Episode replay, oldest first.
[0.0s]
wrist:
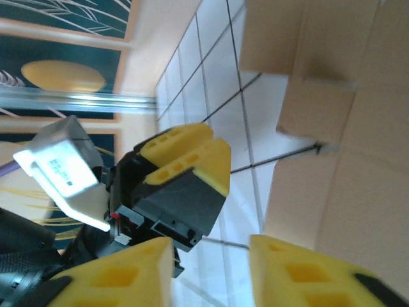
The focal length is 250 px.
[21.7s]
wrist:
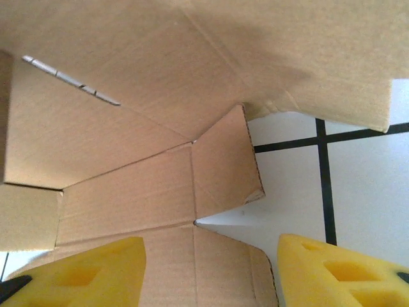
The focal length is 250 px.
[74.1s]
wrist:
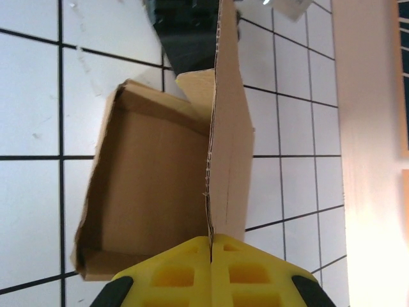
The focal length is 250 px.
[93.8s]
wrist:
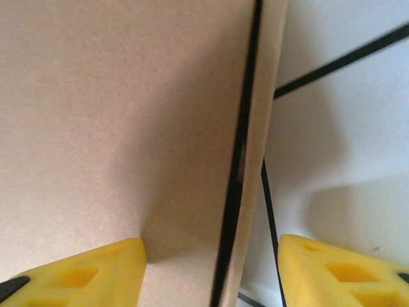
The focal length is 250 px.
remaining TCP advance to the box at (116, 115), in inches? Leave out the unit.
0.6
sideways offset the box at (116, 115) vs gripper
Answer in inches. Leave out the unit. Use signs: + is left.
1.3
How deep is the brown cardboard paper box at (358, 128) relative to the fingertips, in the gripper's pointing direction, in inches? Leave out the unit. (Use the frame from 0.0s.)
4.4
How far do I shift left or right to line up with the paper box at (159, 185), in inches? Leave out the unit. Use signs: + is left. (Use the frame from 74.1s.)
1.9
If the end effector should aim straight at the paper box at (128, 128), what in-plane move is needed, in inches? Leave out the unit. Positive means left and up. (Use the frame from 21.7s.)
[1.7, 1.0]
